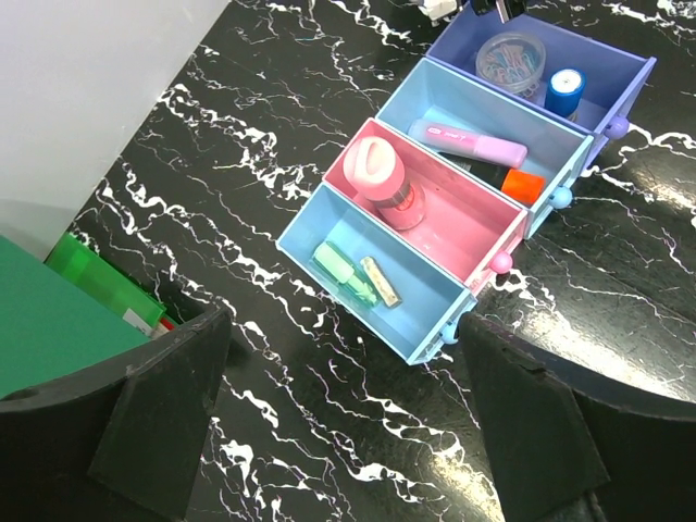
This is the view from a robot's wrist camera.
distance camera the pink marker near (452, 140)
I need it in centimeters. Estimated at 41.2 cm.
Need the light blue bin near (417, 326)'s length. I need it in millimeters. I make the light blue bin near (417, 326) about 182 mm.
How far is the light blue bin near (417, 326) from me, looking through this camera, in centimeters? It's about 40.4 cm away.
